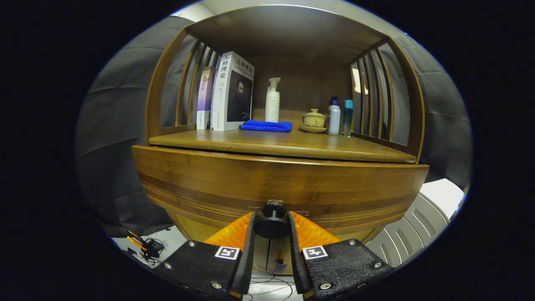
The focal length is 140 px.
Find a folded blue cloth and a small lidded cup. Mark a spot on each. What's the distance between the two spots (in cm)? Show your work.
Folded blue cloth: pixel (266, 126), depth ~ 36.6 cm
Small lidded cup: pixel (313, 120), depth ~ 37.3 cm
Gap in the image plane ~ 13.6 cm
Depth gap = 37.3 - 36.6 = 0.7 cm
Straight-line distance = sqrt(gap in the image plane**2 + depth gap**2) = sqrt(13.6**2 + 0.7**2) = 13.6 cm
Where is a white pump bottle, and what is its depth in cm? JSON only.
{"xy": [272, 101], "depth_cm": 38.6}
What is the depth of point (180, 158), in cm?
15.2
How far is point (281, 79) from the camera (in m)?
0.458
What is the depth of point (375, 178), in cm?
13.3
